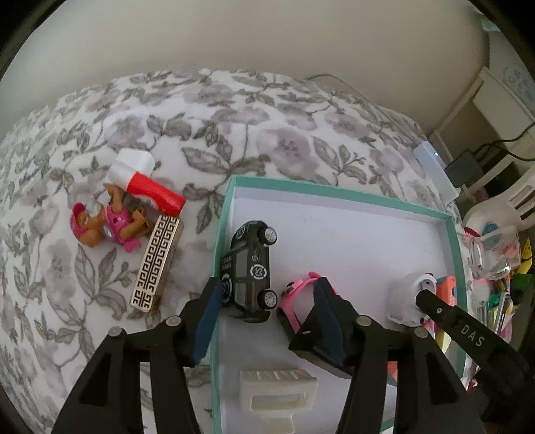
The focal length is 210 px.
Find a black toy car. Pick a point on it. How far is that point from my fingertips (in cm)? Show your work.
Where the fingertips would meet: pixel (266, 282), depth ≈ 13.1 cm
Black toy car: pixel (244, 268), depth ≈ 12.8 cm
Ahead = object depth - fingertip depth = 12.8 - 13.1 = -0.3 cm
Right of the fingertips ≈ -1.4 cm
Down from the fingertips ≈ -1.0 cm
Straight-line distance = √(ahead² + right² + down²) = √((-0.3)² + (-1.4)² + (-1.0)²) = 1.7 cm
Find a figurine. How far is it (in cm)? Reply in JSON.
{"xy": [112, 222], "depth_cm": 13.6}
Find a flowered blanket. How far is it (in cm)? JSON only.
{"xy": [209, 127], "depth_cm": 20.8}
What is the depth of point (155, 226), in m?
0.15
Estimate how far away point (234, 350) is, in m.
0.14
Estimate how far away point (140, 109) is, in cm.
21.8
